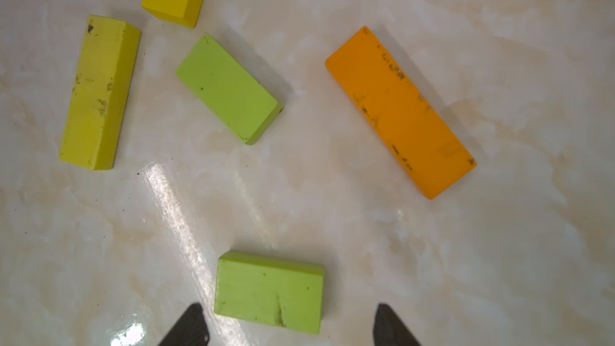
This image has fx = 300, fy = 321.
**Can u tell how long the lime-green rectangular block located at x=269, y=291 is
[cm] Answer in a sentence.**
The estimate for the length of the lime-green rectangular block located at x=269, y=291 is 6.0 cm.

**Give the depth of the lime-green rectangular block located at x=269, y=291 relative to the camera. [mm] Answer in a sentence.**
The lime-green rectangular block located at x=269, y=291 has a depth from the camera of 161 mm.

